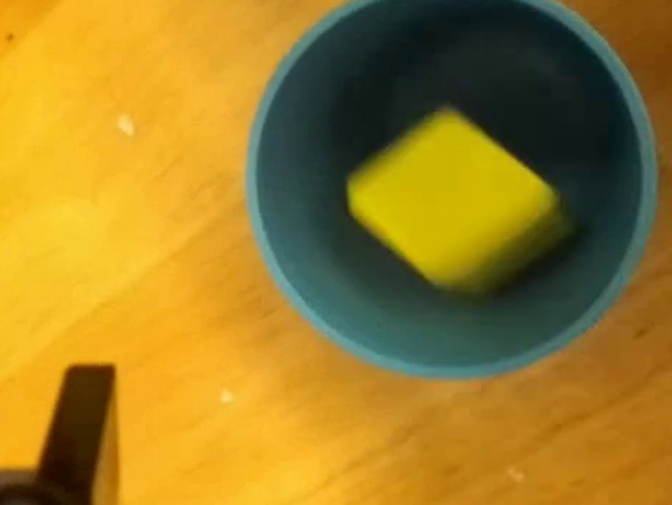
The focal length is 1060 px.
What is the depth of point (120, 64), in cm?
31.1
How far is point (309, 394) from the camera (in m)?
0.320
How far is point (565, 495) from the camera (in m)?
0.297
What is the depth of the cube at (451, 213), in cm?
23.3
